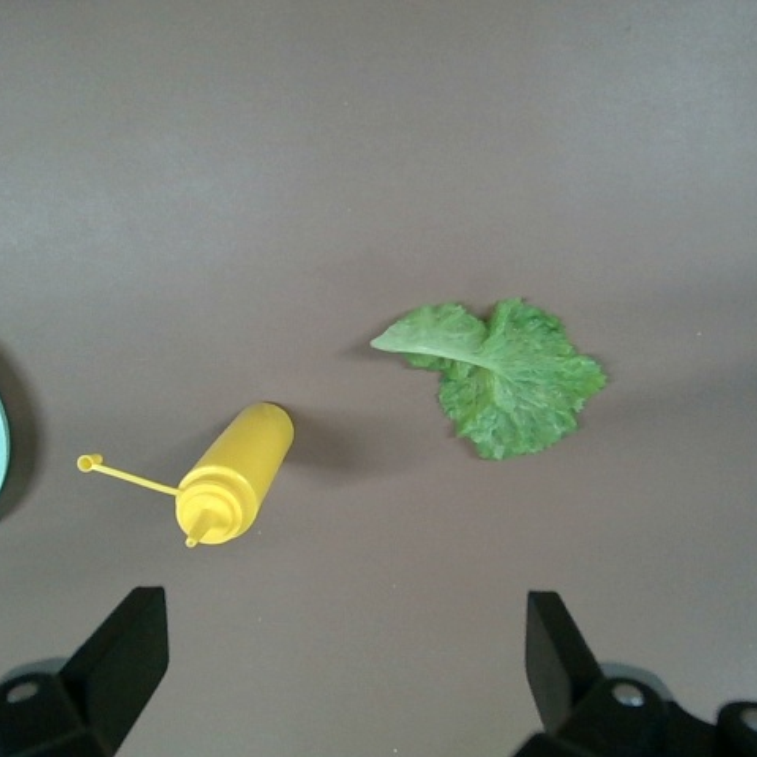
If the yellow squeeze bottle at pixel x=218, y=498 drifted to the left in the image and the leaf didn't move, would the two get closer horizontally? No
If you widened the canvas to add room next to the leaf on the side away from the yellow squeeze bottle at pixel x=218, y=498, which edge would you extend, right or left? Right
